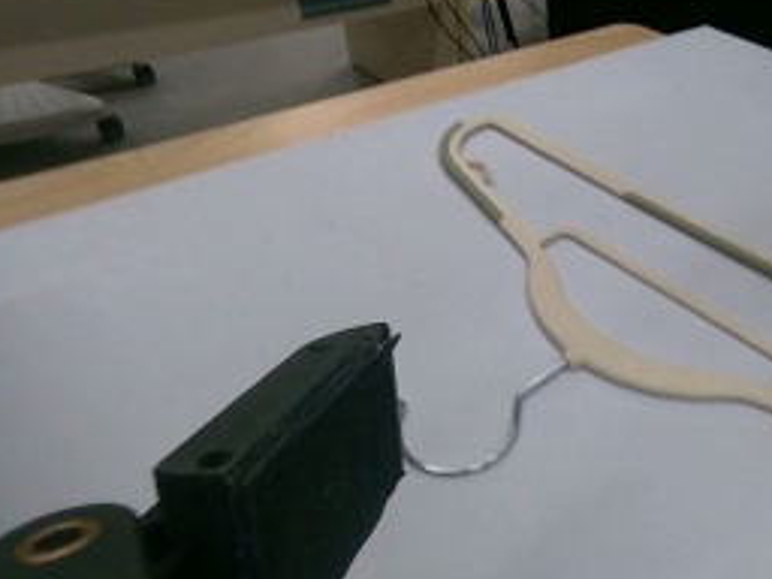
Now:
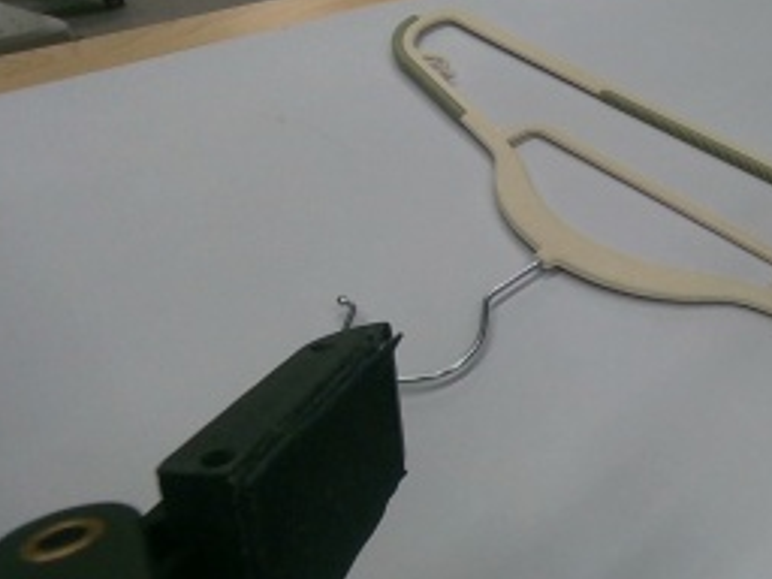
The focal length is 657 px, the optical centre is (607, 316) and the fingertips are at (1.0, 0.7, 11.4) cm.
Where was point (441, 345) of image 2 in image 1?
[475, 437]
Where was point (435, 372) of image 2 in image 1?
[468, 462]
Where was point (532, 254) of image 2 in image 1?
[559, 354]
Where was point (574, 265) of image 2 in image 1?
[597, 364]
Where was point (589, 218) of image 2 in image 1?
[611, 317]
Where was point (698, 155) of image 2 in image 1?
[711, 254]
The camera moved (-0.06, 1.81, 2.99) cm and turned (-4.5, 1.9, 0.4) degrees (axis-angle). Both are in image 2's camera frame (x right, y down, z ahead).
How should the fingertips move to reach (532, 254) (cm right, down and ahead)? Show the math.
Match in image 1: (559, 354)
Lens distortion: small
With the camera's turn undone = (559, 354) rotated by (4.5, -1.9, -0.4) degrees = (537, 303)
Shift in y = 303 - 254 = 49 px
Pixels from centre = 303 - 316 = -13 px
Depth = (focal length * move down - pixels from centre * move ahead) / shift = (657 * 1.81 - (-13) * 2.99) / 49 = (1189.17 - (-38.87)) / 49 = 1228.04 / 49 = 25.1 cm
Right of the camera = (x - centre x) * depth / focal length = (532 - 607) * 25.1 / 657 = -2.9 cm
Down from the camera = (y - centre y) * depth / focal length = (254 - 316) * 25.1 / 657 = -2.4 cm
Offset = (right, down, depth) - fingertips = (-2.9, -2.4, 25.1) - (1.0, 0.7, 11.4) = (-3.9, -3.1, 13.7) cm
If I closed now, would that point be between the fingertips? no
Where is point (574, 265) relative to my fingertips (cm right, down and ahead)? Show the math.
Match in image 1: (597, 364)
Lens distortion: small
With the camera's turn undone = (597, 364) rotated by (4.5, -1.9, -0.4) degrees = (575, 312)
Shift in y = 312 - 265 = 47 px
Pixels from centre = 312 - 316 = -4 px
Depth = (focal length * move down - pixels from centre * move ahead) / shift = (657 * 1.81 - (-4) * 2.99) / 47 = (1189.17 - (-11.96)) / 47 = 1201.13 / 47 = 25.6 cm
Right of the camera = (x - centre x) * depth / focal length = (574 - 607) * 25.6 / 657 = -1.3 cm
Down from the camera = (y - centre y) * depth / focal length = (265 - 316) * 25.6 / 657 = -2.0 cm
Offset = (right, down, depth) - fingertips = (-1.3, -2.0, 25.6) - (1.0, 0.7, 11.4) = (-2.3, -2.7, 14.2) cm
If I closed now, would that point be between the fingertips? no
